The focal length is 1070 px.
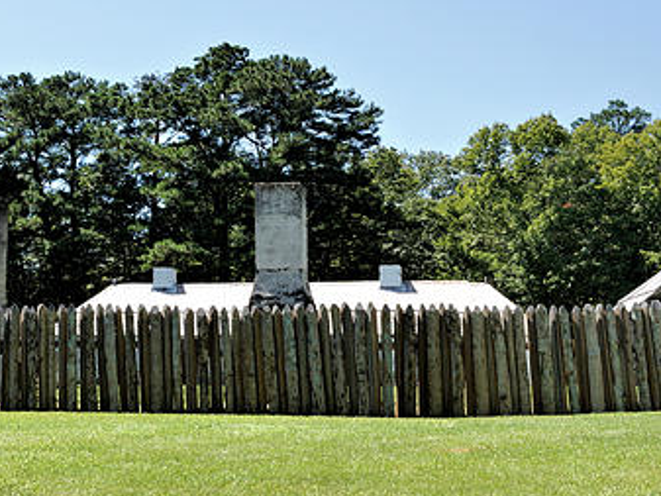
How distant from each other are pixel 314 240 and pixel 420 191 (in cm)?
1816

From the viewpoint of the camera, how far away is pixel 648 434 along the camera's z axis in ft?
28.9

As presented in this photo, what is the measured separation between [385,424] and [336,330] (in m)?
2.20

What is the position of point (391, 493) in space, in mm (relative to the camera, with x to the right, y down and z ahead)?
(343, 1377, 5954)

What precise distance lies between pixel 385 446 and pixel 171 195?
38355mm

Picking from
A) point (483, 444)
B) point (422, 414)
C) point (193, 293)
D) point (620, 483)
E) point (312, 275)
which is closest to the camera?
point (620, 483)

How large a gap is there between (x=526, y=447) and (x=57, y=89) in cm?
4732

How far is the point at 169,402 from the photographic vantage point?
43.2 ft

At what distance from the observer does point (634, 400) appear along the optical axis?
42.4 ft

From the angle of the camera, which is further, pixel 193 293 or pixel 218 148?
pixel 218 148

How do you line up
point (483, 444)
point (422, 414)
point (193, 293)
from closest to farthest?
point (483, 444) → point (422, 414) → point (193, 293)

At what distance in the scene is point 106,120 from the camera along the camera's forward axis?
52.9 metres

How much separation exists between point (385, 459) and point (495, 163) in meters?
45.6

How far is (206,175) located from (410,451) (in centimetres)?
3948

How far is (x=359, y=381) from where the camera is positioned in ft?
41.9

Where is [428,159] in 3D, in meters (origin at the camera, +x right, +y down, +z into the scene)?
(5.95, -5.33, 64.37)

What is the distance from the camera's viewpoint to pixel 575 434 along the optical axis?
29.4 feet

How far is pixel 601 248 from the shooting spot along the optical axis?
46.3 metres

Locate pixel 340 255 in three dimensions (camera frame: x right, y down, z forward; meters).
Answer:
(0.46, 0.36, 47.87)

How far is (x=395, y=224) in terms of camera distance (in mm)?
48263

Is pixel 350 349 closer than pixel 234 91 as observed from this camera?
Yes

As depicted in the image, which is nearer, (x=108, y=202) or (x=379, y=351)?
(x=379, y=351)

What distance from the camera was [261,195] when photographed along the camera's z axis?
61.8 feet
